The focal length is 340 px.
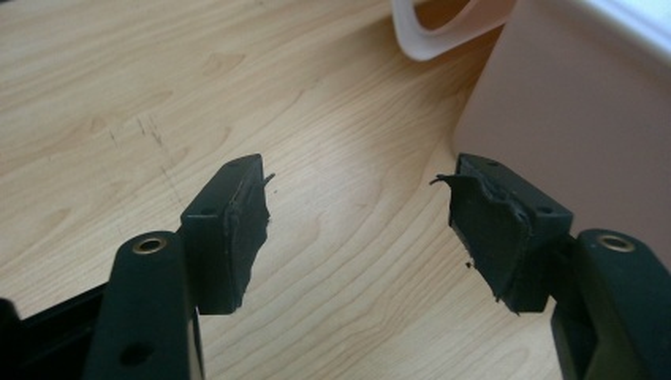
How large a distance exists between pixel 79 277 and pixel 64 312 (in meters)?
0.167

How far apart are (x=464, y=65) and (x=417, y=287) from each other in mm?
194

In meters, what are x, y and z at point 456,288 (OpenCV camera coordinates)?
(0.072, 0.059, 0.202)

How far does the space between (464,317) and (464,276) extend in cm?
2.4

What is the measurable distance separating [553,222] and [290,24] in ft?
0.963

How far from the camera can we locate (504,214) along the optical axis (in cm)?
8.4

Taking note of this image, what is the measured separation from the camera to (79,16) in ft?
1.002

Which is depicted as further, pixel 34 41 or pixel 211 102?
pixel 34 41

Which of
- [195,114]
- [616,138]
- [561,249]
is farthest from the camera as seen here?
[195,114]

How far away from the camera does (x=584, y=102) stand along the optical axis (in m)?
0.142

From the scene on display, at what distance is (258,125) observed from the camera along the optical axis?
25.3 cm

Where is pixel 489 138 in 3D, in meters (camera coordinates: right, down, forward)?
(0.091, -0.030, 0.200)

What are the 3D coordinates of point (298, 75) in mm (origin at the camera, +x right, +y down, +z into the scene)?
(-29, -93, 278)

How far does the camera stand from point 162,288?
6.1cm

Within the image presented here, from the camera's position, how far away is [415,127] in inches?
10.09

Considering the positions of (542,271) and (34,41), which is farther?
(34,41)

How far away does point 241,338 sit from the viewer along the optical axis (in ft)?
0.611

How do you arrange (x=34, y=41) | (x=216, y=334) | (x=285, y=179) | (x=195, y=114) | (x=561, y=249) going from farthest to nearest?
(x=34, y=41)
(x=195, y=114)
(x=285, y=179)
(x=216, y=334)
(x=561, y=249)

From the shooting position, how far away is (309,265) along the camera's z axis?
20.6 cm

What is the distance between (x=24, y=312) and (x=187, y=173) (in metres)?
0.115

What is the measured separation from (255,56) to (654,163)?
10.47 inches

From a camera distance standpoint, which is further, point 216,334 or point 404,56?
point 404,56

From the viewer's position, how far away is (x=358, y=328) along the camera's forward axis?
19.0 centimetres
